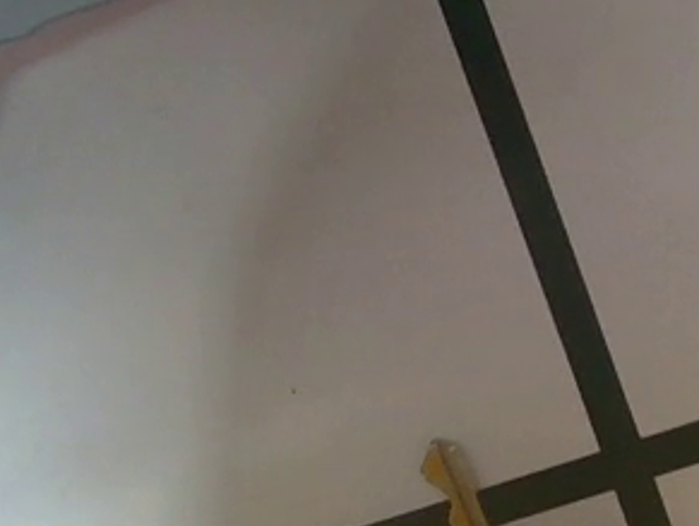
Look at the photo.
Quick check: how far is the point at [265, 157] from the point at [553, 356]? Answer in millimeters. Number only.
34
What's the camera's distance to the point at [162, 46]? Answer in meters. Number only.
0.094
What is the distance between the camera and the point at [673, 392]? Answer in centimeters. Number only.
8.6
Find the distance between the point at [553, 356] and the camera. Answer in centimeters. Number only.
8.8
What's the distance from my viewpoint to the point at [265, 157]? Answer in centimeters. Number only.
9.3
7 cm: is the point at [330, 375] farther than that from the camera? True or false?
True
